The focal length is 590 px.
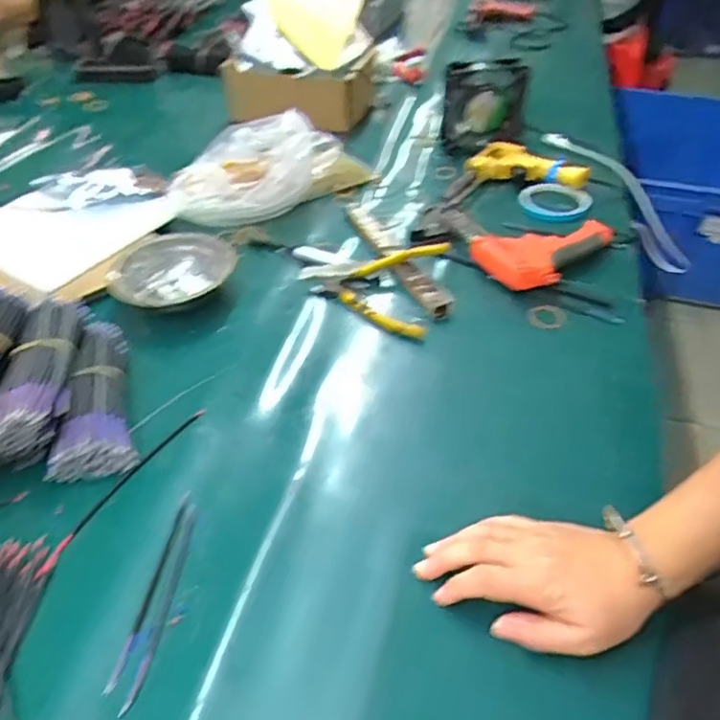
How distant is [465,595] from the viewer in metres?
0.391

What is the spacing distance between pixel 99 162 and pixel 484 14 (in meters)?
0.800

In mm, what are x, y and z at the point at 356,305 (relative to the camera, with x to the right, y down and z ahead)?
(-4, -58, 633)

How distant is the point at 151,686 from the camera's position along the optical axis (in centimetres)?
37.3

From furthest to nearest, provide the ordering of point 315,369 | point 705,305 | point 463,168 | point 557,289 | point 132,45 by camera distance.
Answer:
point 705,305 > point 132,45 > point 463,168 > point 557,289 > point 315,369

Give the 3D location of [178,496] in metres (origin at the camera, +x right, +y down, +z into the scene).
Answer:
(-0.143, 0.107, 0.466)

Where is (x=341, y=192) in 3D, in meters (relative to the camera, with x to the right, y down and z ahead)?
(-0.024, -0.216, 0.766)

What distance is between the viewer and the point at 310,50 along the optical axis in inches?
36.96

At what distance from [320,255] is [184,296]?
0.159 meters

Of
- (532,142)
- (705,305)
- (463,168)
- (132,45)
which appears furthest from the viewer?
(705,305)

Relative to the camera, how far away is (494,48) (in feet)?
3.907

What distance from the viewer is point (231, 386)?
22.09 inches

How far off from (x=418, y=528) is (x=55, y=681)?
263 millimetres

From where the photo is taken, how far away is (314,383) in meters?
0.554

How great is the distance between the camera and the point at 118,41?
3.344ft

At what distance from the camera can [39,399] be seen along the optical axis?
45.2 cm

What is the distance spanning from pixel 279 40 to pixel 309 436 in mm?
676

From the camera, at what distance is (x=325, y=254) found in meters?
0.679

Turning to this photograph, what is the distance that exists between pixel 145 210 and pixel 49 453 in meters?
0.350

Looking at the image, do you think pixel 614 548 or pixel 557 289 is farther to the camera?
pixel 557 289

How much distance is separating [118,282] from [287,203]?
0.244 m

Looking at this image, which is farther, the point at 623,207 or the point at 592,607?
the point at 623,207

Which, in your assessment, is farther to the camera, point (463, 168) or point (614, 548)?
point (463, 168)
